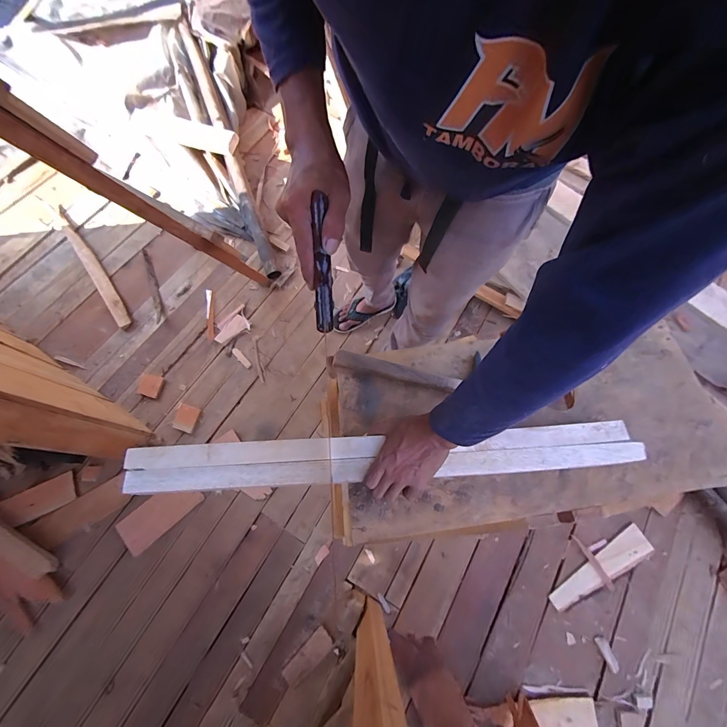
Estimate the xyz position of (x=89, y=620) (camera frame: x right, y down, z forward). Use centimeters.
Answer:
(-78.2, 73.3, 97.7)

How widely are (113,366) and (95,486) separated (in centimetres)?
40.0

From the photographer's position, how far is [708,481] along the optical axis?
1.772 ft

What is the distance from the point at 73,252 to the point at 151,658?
145.7 cm

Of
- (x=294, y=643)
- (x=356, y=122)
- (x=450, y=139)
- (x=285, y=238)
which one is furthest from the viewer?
(x=285, y=238)

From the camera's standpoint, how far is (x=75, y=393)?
107.1cm

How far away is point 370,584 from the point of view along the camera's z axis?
1.003 metres

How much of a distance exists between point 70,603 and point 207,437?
0.582 meters

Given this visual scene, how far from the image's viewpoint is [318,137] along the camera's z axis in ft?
1.110

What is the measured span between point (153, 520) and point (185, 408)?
347mm

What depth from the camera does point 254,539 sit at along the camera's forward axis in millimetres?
1037

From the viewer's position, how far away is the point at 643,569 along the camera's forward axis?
3.443 feet

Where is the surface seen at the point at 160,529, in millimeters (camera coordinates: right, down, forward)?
(-616, 503, 1039)

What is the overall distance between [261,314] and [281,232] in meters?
0.380

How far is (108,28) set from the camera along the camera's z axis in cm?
175.0

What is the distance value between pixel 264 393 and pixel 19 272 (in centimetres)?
111.4

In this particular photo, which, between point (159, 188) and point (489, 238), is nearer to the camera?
point (489, 238)

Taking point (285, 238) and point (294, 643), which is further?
point (285, 238)

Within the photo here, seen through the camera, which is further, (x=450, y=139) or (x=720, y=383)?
(x=720, y=383)

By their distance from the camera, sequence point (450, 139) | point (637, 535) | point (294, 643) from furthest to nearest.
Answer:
point (637, 535)
point (294, 643)
point (450, 139)

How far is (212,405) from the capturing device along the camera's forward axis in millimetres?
1175

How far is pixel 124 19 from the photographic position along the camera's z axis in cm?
174.4

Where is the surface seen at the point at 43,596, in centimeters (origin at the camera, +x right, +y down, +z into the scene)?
(-91.7, 66.6, 98.0)
